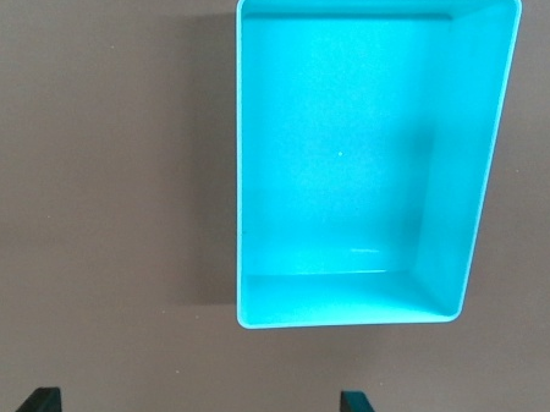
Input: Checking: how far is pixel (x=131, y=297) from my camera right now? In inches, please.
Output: 22.5
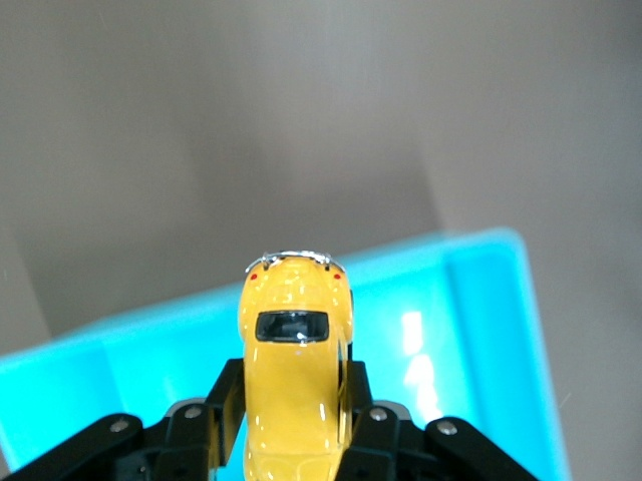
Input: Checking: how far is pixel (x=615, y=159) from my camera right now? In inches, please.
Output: 12.2
